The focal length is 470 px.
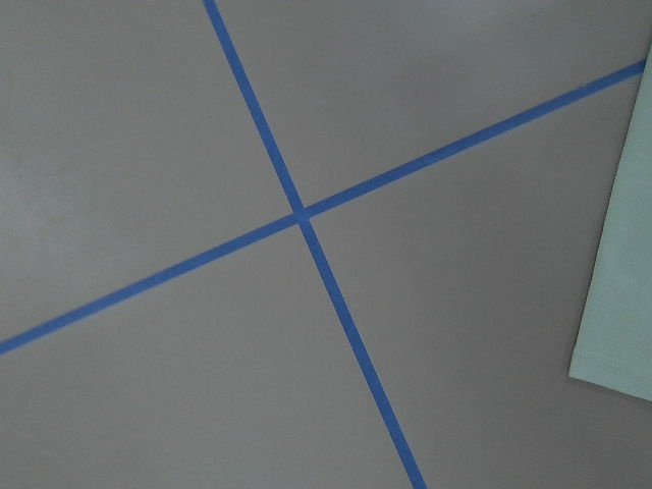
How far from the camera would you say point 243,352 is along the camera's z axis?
0.394 metres

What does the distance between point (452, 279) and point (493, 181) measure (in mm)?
90

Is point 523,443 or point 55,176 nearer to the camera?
point 523,443

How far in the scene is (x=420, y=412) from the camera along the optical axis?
1.255 ft

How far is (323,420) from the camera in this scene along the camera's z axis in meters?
0.385

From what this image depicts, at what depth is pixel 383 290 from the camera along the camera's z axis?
1.294 ft

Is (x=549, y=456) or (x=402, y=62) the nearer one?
(x=549, y=456)

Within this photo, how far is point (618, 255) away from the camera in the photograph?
1.271ft

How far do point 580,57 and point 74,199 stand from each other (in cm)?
45.6

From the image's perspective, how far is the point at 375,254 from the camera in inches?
15.67

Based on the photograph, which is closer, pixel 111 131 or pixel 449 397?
pixel 449 397

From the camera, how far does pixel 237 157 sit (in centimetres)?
41.2

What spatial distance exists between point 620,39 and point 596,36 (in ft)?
0.069

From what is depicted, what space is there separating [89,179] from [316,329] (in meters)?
0.238

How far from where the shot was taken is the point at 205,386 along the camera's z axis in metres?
0.392

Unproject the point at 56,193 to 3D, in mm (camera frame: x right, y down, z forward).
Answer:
(-237, -47, 415)

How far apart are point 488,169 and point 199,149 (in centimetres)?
25.0

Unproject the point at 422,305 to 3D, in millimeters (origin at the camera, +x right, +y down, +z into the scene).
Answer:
(79, 48, 392)

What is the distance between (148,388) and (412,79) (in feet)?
1.134

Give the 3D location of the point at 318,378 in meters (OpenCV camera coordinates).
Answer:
(-0.007, 0.108, 0.389)

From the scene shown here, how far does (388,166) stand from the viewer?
40.6cm
